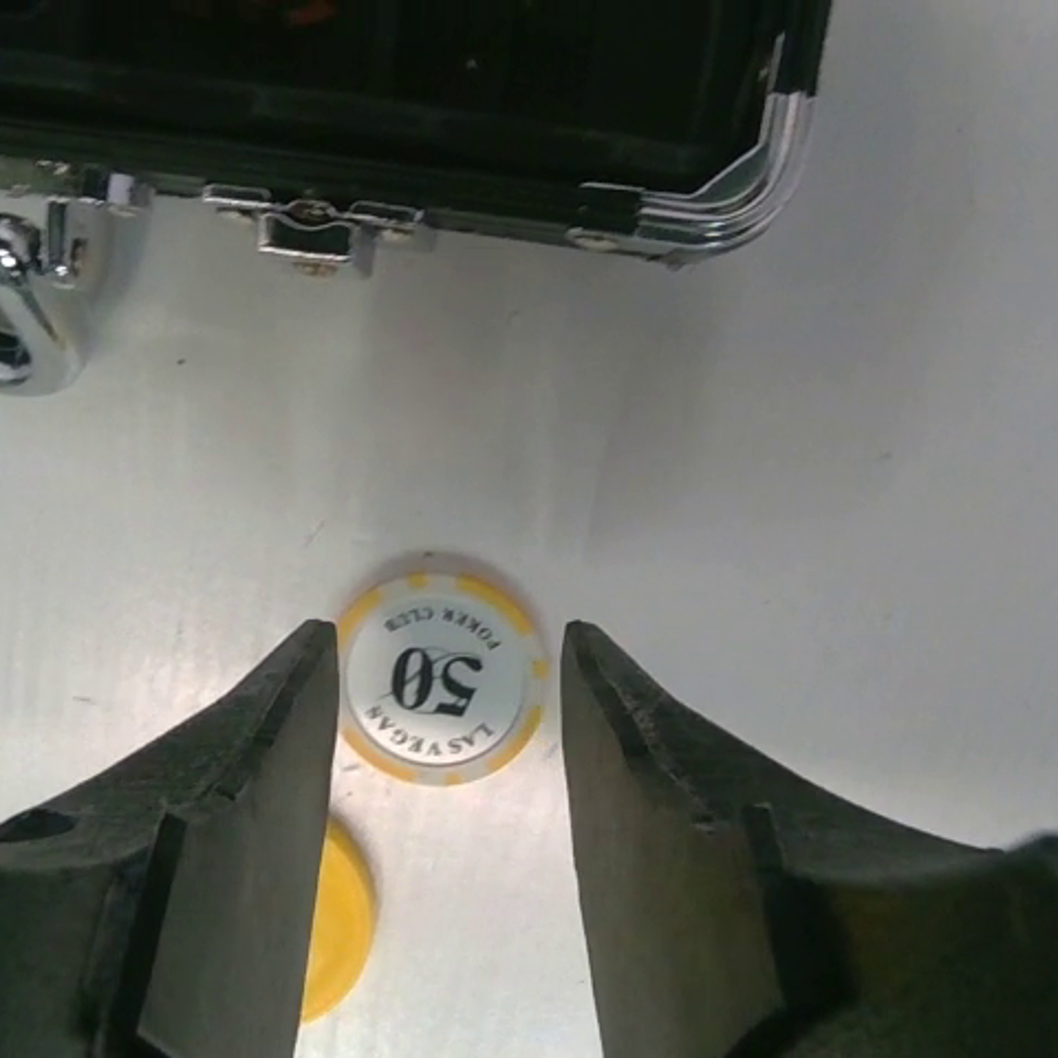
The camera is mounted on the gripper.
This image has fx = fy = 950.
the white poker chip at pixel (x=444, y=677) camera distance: 17 cm
